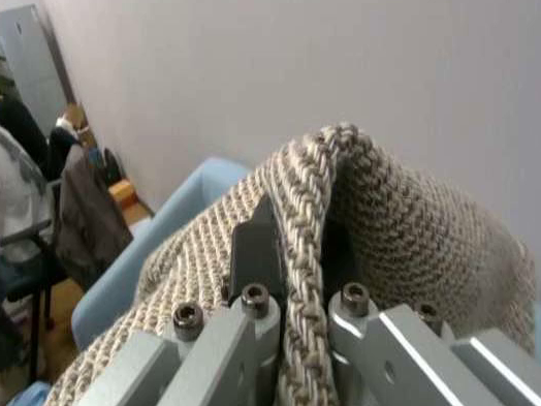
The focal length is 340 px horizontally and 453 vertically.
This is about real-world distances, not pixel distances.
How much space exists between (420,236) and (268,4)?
3.035ft

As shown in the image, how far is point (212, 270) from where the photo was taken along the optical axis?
131 millimetres

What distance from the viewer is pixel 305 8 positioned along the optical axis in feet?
2.830

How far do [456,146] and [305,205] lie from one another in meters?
0.644

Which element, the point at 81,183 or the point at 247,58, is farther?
the point at 81,183

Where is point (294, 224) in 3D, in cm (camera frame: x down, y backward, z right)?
(0.5, -10.9, 0.8)

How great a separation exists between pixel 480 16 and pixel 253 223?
2.030 ft

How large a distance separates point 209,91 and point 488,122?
101.9 centimetres

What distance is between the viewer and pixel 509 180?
59.6 centimetres

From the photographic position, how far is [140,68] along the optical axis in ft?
6.305

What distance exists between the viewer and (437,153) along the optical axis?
0.686m

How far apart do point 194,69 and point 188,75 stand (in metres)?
0.073

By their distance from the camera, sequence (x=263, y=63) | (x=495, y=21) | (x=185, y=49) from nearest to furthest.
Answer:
(x=495, y=21) → (x=263, y=63) → (x=185, y=49)

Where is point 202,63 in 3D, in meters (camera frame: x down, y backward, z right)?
(-0.420, -1.348, -0.274)

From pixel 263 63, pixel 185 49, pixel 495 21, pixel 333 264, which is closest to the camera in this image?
pixel 333 264

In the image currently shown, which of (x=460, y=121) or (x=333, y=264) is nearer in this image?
(x=333, y=264)

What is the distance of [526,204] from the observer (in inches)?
23.01

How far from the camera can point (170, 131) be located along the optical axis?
181.2cm

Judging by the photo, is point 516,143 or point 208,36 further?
point 208,36

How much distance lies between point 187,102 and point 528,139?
130.8cm

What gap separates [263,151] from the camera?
1.157m

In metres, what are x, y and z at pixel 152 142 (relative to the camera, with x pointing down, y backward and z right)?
(-0.292, -2.103, -0.756)

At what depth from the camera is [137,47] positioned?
184.7cm
